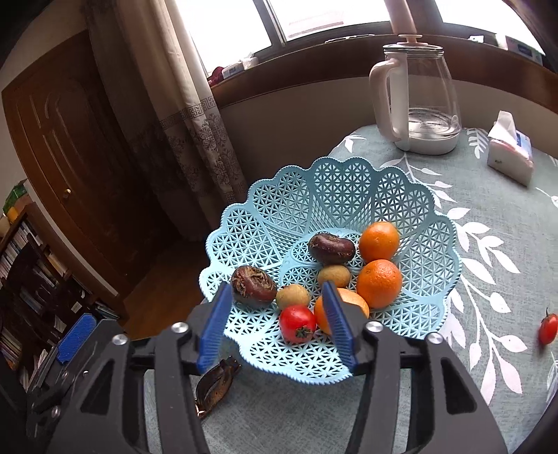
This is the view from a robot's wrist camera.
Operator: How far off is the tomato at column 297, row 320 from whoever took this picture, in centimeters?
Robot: Maybe 14.2 centimeters.
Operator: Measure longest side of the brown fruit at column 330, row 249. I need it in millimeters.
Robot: Roughly 41 millimeters.
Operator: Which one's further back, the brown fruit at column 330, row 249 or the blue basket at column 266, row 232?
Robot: The blue basket sits farther back.
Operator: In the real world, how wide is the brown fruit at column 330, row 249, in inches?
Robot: Somewhere near 1.0 inches.
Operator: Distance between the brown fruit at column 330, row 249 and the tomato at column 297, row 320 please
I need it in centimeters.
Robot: I'd say 6.5 centimeters.
